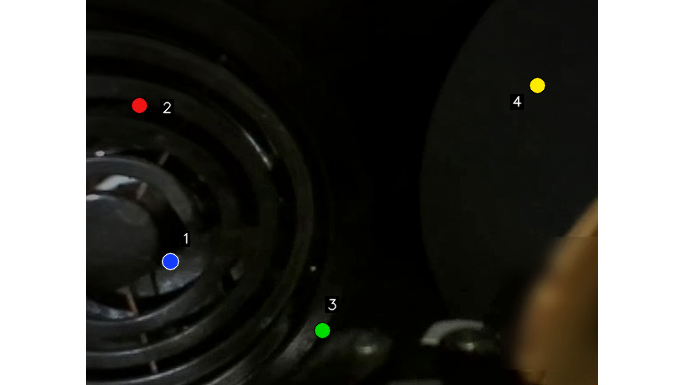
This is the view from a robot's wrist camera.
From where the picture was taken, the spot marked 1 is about 25.5 cm away.
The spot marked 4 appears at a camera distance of 18.8 cm.
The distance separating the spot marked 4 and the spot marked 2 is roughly 13.3 cm.
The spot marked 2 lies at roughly 23.8 cm from the camera.
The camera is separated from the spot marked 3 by 28.6 cm.
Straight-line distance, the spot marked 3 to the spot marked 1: 7.1 cm.
